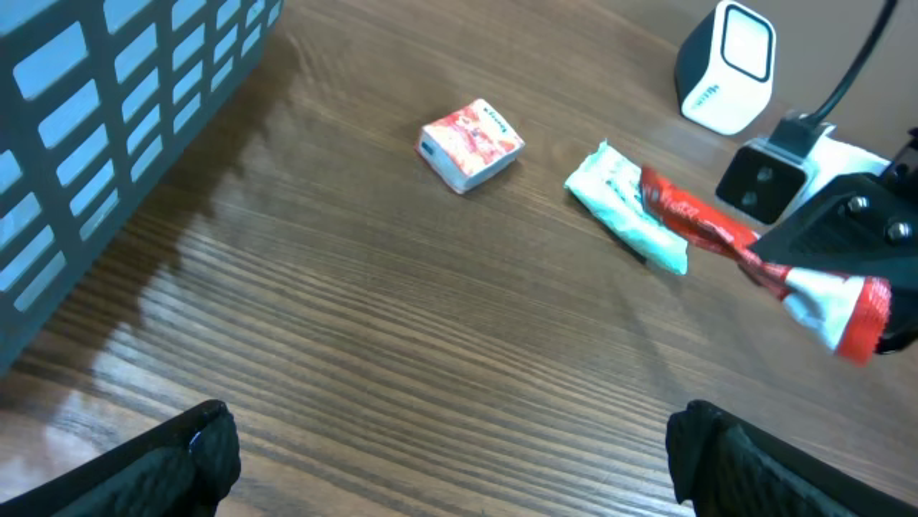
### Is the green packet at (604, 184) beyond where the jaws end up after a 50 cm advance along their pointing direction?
No

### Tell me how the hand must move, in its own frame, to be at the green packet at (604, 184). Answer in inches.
4.7 in right, 1.6 in down, 11.9 in forward

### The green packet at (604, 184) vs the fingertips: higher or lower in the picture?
Higher

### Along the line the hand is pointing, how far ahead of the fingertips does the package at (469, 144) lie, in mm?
Around 283 mm

